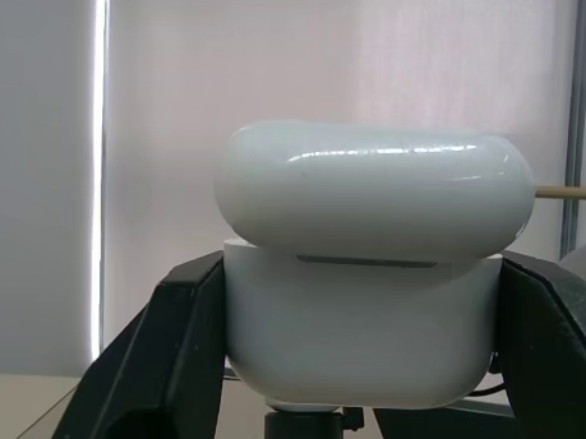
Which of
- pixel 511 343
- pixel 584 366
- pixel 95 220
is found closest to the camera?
pixel 584 366

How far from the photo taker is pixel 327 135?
80 mm

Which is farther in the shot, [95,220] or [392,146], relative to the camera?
[95,220]

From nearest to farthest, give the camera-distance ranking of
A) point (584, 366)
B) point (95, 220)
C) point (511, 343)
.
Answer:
point (584, 366) → point (511, 343) → point (95, 220)

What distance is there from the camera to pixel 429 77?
0.983 metres

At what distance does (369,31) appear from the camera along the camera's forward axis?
992 millimetres

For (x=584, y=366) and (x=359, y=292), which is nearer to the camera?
(x=584, y=366)

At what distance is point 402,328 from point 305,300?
18 millimetres

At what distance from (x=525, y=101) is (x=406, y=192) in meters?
1.009

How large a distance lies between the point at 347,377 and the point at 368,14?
1006mm

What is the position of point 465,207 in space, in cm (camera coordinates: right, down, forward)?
(2.6, -0.2, 7.5)

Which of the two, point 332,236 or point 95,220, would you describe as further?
point 95,220

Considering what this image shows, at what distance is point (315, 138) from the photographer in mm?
79

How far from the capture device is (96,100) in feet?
3.550

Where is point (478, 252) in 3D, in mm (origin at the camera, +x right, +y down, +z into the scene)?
(29, 5, 79)

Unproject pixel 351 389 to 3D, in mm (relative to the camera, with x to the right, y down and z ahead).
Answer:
(11, 32, 91)

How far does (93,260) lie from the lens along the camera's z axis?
1107mm

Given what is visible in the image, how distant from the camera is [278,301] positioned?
0.090m

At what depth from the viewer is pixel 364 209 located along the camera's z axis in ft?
0.248

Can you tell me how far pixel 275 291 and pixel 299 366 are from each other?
15 mm

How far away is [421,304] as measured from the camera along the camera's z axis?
0.089 m

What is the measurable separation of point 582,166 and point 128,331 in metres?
1.063
